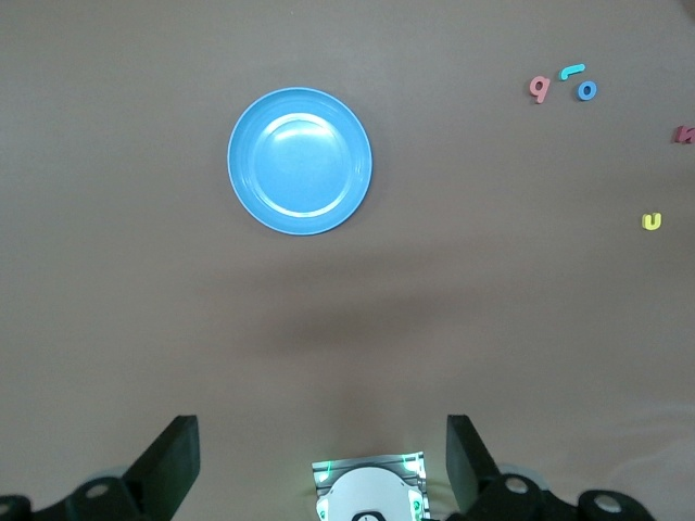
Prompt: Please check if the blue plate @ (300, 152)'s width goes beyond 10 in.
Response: No.

